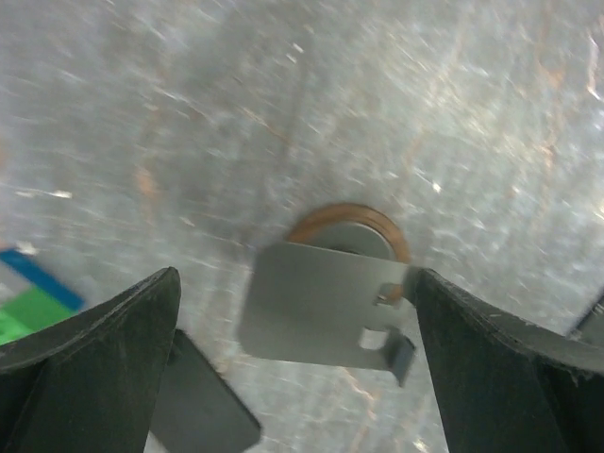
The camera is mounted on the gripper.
The 3D distance between point (527, 176) and point (174, 286) comes to 257 millimetres.
Measured in 3D, the distance from point (16, 117) to point (0, 174) is 40 millimetres.
The distance between the lens and point (455, 240) is 296 millimetres.
Point (312, 26) lies at a distance from point (455, 240) of about 176 millimetres.
The camera is separated from point (0, 174) by 271 millimetres.
